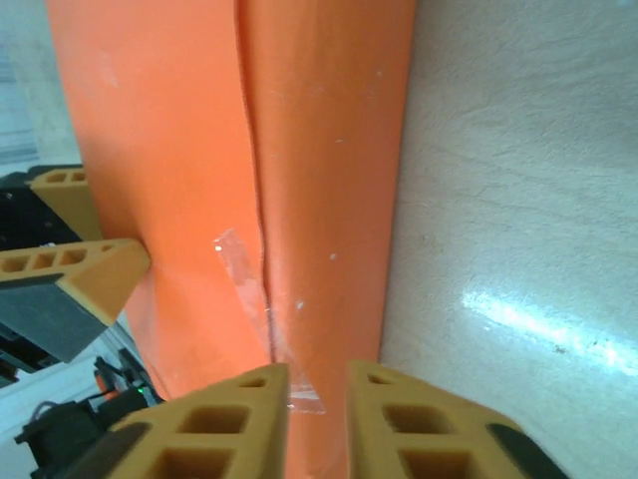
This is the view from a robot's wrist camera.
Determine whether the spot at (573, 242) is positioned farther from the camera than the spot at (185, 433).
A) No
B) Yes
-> B)
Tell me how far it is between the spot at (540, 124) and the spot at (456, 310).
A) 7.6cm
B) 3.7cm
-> A)
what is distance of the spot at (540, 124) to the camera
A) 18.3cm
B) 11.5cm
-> B)
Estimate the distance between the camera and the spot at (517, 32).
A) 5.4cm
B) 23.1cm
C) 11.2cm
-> C)
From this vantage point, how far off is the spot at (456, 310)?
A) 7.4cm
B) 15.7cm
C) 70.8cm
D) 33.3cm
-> B)
